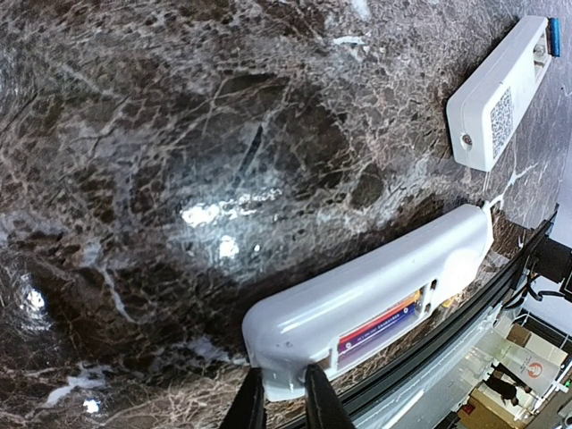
- Wrist image vertical direction from the tool axis for the white casing located at [295, 328]: up
- Wrist image vertical direction from the tool axis for the QR label located at [501, 115]: up
- jaw tips to the QR label located at [501, 115] forward along the tool axis (inches): 2.1
